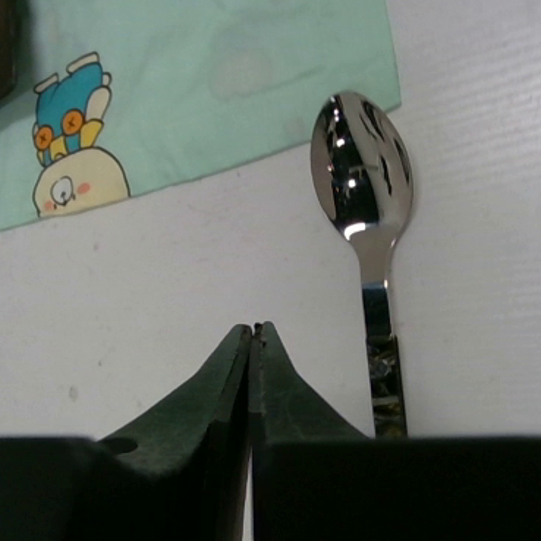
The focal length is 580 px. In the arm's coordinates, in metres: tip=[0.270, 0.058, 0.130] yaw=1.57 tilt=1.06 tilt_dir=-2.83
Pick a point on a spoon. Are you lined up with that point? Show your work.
Spoon: pixel (361, 166)
Going straight down, the gripper lands at: (380, 326)
Offset right in the image ≈ 0.000 m
Offset up in the image ≈ 0.062 m
Image right, in the arm's axes = (cos(yaw), sin(yaw)) = (cos(1.57), sin(1.57)) = (0.001, 1.000)
Image up, in the arm's axes = (-sin(yaw), cos(yaw)) = (-1.000, 0.001)
Move = offset right × image right + offset up × image up = 0.000 × (0.001, 1.000) + 0.062 × (-1.000, 0.001) = (-0.062, 0.000) m
Goal = tip + move = (0.270, 0.058) + (-0.062, 0.000) = (0.208, 0.058) m
Distance to move = √((-0.062)² + 0.000²) = 0.062 m
Lined up (within 0.02 m)? 0.062 ≥ 0.02, so no
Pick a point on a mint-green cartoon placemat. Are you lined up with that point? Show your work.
Mint-green cartoon placemat: pixel (191, 30)
Going straight down, the gripper lands at: (380, 326)
Offset right in the image ≈ -0.092 m
Offset up in the image ≈ 0.148 m
Image right, in the arm's axes = (cos(yaw), sin(yaw)) = (cos(1.57), sin(1.57)) = (0.001, 1.000)
Image up, in the arm's axes = (-sin(yaw), cos(yaw)) = (-1.000, 0.001)
Move = offset right × image right + offset up × image up = -0.092 × (0.001, 1.000) + 0.148 × (-1.000, 0.001) = (-0.148, -0.092) m
Goal = tip + move = (0.270, 0.058) + (-0.148, -0.092) = (0.122, -0.034) m
Distance to move = √((-0.148)² + (-0.092)²) = 0.174 m
Lined up (within 0.02 m)? 0.174 ≥ 0.02, so no
